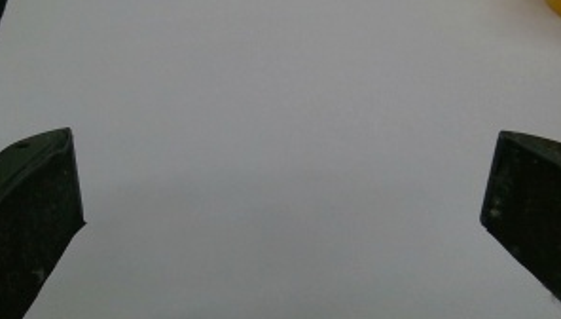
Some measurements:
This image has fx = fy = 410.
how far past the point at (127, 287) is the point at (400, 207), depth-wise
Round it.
0.03m
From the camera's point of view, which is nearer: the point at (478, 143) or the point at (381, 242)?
the point at (381, 242)
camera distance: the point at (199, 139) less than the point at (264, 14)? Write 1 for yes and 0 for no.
1
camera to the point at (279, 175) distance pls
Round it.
0.18m
